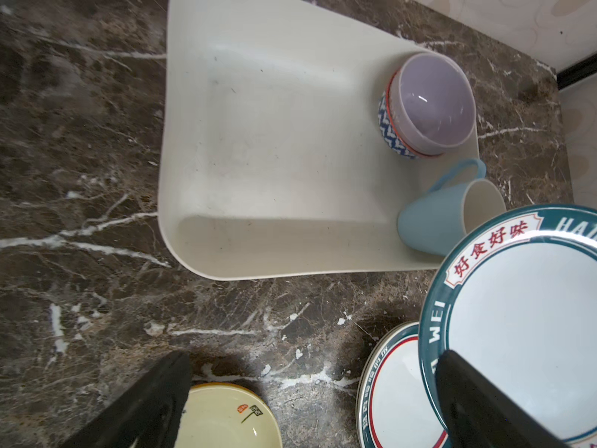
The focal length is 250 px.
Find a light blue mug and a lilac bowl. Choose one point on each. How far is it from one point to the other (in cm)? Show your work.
Light blue mug: pixel (434, 221), depth ≈ 29.1 cm
Lilac bowl: pixel (430, 100), depth ≈ 34.2 cm
Gap across the image ≈ 15.5 cm
Depth gap = 34.2 - 29.1 = 5.1 cm
Distance = sqrt(gap across the image^2 + depth gap^2) = sqrt(15.5^2 + 5.1^2) = 16.3 cm
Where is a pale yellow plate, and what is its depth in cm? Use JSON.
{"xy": [228, 418], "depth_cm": 23.9}
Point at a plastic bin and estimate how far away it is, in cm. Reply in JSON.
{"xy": [266, 135], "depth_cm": 29.7}
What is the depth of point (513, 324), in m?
0.184
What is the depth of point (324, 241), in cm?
31.1
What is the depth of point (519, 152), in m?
0.503
